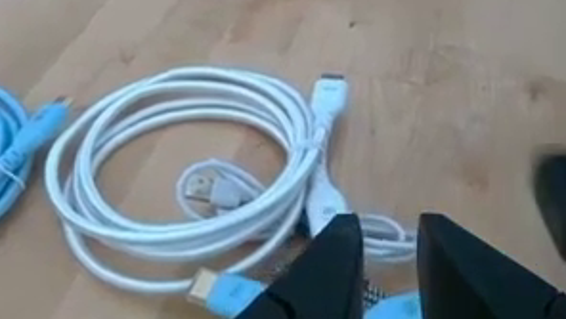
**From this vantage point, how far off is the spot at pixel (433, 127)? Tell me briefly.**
The spot at pixel (433, 127) sits about 14.4 inches away.

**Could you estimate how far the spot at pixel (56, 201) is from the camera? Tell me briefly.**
About 12.3 inches from the camera.

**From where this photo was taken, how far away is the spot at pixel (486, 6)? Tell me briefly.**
Maybe 17.2 inches.

